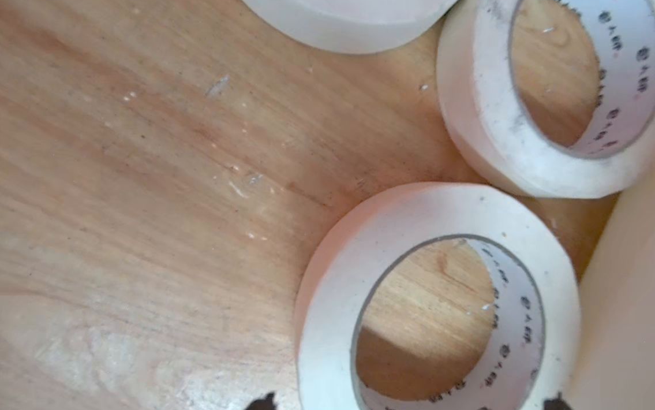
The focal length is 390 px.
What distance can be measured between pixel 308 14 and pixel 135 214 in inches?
3.68

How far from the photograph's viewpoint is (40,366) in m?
0.160

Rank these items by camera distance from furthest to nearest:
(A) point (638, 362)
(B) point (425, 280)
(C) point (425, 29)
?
(B) point (425, 280) > (C) point (425, 29) > (A) point (638, 362)

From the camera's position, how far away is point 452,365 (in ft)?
0.595

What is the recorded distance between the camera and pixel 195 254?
16.4 centimetres

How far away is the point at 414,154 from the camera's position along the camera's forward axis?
6.81 inches

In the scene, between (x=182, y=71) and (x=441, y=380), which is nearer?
(x=182, y=71)

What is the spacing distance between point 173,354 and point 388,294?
88 mm

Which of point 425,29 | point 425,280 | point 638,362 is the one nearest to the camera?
point 638,362

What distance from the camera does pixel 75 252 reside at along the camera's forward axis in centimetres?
15.9

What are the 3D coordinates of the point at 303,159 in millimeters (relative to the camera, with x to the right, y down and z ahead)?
(-8, -18, 167)

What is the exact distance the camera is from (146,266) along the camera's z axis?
0.162 metres

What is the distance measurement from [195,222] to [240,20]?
0.250 feet

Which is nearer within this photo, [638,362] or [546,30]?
[638,362]

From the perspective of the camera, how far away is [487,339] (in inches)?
7.24

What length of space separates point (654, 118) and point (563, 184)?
5.6 centimetres

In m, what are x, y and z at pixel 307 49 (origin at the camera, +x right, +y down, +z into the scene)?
(-0.007, -0.061, 0.165)

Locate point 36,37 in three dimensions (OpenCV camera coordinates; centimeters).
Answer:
(-9.7, -5.4, 15.4)

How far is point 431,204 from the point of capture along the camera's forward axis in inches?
5.47

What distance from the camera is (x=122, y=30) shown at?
157 millimetres

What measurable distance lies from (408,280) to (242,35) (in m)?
0.120

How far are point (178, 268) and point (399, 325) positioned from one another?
95 millimetres

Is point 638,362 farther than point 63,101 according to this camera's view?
No
